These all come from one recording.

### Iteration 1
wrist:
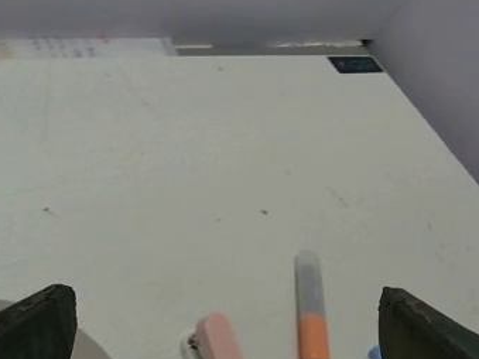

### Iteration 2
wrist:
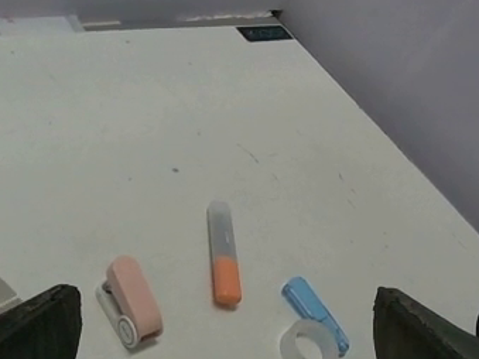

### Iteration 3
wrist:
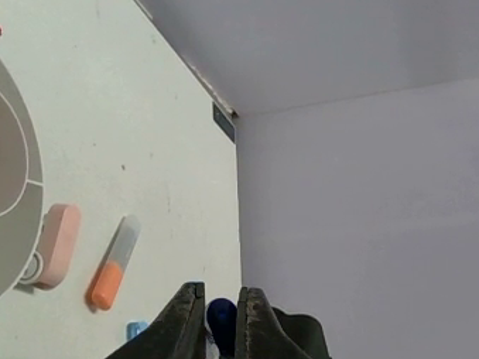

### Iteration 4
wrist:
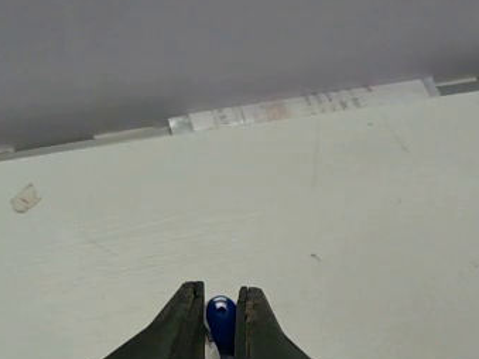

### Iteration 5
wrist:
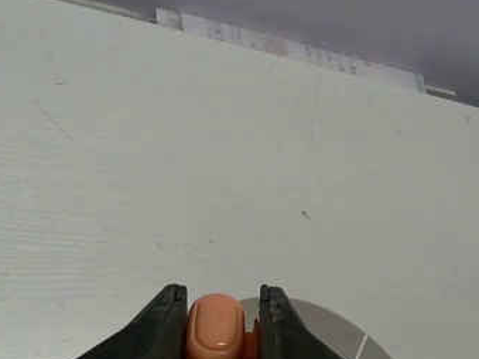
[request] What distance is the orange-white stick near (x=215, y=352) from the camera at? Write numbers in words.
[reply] Twelve centimetres.
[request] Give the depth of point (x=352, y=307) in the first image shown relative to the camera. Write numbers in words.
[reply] Fifty-two centimetres.
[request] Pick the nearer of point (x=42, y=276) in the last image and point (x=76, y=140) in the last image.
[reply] Point (x=42, y=276) in the last image.
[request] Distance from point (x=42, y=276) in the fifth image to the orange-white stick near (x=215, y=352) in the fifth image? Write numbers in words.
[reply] Twenty-one centimetres.
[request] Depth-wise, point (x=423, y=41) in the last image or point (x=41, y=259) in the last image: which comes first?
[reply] Point (x=41, y=259) in the last image.
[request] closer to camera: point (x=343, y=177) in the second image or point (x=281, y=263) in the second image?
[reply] Point (x=281, y=263) in the second image.
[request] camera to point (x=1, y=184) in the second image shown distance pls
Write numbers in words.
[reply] Forty-seven centimetres.
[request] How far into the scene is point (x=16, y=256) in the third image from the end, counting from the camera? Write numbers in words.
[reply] Twenty-nine centimetres.
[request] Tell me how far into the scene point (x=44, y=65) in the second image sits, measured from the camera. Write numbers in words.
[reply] Sixty centimetres.
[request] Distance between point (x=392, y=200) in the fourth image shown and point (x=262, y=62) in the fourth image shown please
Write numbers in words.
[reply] Nineteen centimetres.
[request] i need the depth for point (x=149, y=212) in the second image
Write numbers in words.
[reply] Fifty-two centimetres.
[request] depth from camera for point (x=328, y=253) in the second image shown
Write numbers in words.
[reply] Sixty centimetres.
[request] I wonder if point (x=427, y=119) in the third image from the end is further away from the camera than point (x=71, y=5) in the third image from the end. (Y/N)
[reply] Y.
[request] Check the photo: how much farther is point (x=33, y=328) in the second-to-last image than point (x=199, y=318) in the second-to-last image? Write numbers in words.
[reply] Thirty-one centimetres.
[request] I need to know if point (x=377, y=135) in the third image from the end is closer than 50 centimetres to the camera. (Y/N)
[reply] N.
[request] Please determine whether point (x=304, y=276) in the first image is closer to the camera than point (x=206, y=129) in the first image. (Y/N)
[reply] Y.
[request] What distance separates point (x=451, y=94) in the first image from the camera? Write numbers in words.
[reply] Eighty-five centimetres.
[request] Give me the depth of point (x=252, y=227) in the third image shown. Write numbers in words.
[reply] One hundred one centimetres.
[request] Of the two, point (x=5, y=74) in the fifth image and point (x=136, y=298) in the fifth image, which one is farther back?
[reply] Point (x=5, y=74) in the fifth image.
